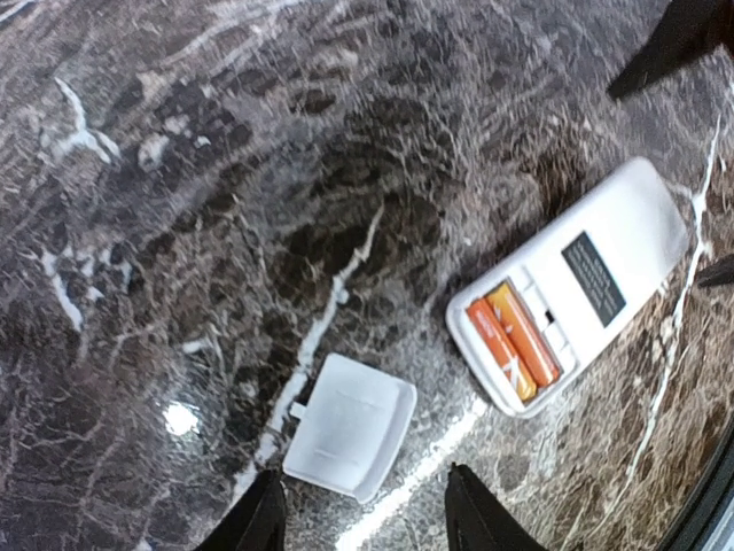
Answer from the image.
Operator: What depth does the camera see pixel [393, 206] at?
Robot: about 15.0 cm
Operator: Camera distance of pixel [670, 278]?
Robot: about 16.2 cm
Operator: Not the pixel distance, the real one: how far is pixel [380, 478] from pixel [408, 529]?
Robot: about 2.8 cm
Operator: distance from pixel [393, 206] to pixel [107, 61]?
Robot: about 15.8 cm
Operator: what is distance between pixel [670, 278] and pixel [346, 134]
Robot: about 17.8 cm
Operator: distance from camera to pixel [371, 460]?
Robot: about 13.5 cm
